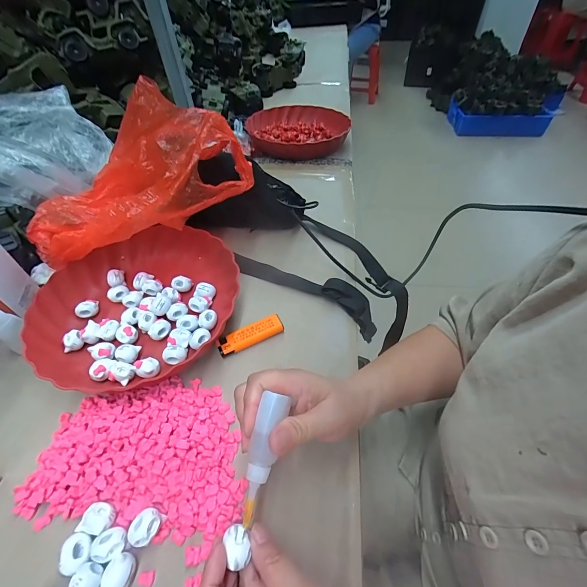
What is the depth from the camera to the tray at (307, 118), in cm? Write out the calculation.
Edge pixels: (246, 129), (350, 129)
Physical size parallel to the image plane ≈ 25.1 cm
Size in pixels = 350 - 246 = 104 px
Focal length ≈ 310 px
Depth = focal length · physical size / size in pixels = 310 · 25.1 / 104 = 74.8 cm
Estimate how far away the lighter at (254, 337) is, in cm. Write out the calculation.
Edge pixels: (218, 349), (281, 321)
Physical size parallel to the image plane ≈ 8.3 cm
Size in pixels = √((281 - 218)² + (349 - 321)²) = 69 px
Depth = focal length · physical size / size in pixels = 310 · 8.3 / 69 = 37.3 cm
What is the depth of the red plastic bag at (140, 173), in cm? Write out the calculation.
Edge pixels: (182, 107), (56, 270)
Physical size parallel to the image plane ≈ 26.3 cm
Size in pixels = √((182 - 56)² + (270 - 107)²) = 206 px
Depth = focal length · physical size / size in pixels = 310 · 26.3 / 206 = 39.6 cm
